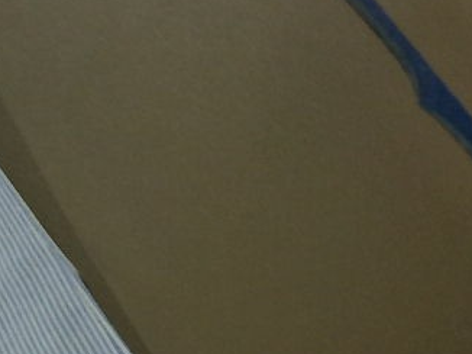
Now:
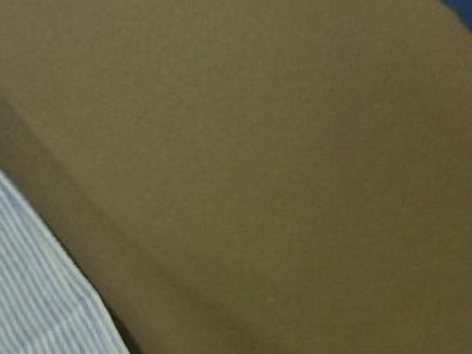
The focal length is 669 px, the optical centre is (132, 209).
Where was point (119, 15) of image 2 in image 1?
[233, 210]
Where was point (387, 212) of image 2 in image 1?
out of view
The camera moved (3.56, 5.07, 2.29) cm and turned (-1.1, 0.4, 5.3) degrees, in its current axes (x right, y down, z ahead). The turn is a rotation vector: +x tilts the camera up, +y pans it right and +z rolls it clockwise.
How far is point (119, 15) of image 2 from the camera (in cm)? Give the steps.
In image 1: (233, 210)
Lens distortion: small
With the camera's turn undone = (233, 210) rotated by (1.1, -0.4, -5.3) degrees = (227, 188)
Parallax in y = 188 − 15 = 173 px
Pixels from centre = 188 − 209 = -21 px
Depth = (focal length × move down − pixels from centre × move ahead) / parallax = (669 × 5.07 − (-21) × 2.29) / 173 = (3391.83 − (-48.09)) / 173 = 3439.92 / 173 = 19.9 cm
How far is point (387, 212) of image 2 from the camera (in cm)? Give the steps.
In image 1: out of view, so can't triangulate
Depth ≈ 17.5 cm
